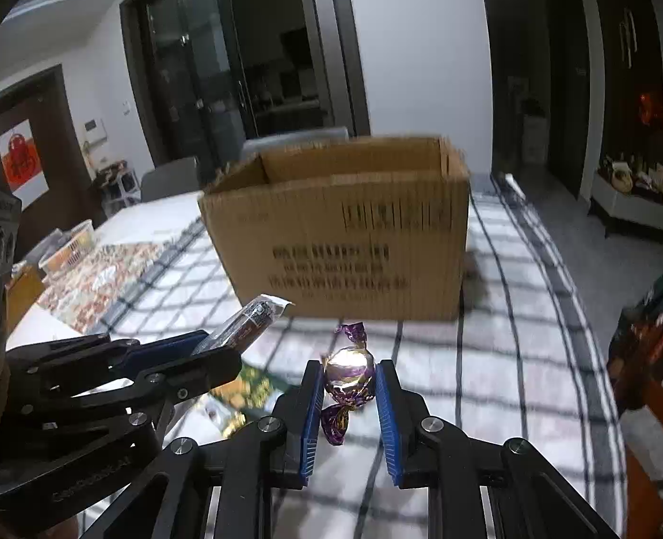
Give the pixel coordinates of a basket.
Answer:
(66, 247)

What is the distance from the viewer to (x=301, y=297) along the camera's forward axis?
0.964ft

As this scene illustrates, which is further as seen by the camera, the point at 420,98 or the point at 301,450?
the point at 420,98

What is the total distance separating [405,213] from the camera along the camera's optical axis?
0.688 feet

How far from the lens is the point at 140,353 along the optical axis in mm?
122

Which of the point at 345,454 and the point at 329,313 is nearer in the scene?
the point at 345,454

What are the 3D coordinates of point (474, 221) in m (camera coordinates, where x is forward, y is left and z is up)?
(0.425, -0.227, 0.080)

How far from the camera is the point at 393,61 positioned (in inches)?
42.05

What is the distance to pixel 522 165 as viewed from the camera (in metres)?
2.65

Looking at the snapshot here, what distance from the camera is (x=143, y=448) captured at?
6.6 cm

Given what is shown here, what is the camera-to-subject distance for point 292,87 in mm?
3372

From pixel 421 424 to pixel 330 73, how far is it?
5.505 ft

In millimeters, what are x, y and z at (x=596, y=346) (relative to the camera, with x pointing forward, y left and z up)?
(196, -264, -72)

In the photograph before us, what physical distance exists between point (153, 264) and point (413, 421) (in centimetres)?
58.2

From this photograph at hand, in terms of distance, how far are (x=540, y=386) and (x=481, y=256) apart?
196 mm

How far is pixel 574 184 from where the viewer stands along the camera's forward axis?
1958 mm

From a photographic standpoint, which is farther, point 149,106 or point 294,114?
point 294,114

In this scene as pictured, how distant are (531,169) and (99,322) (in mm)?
3591
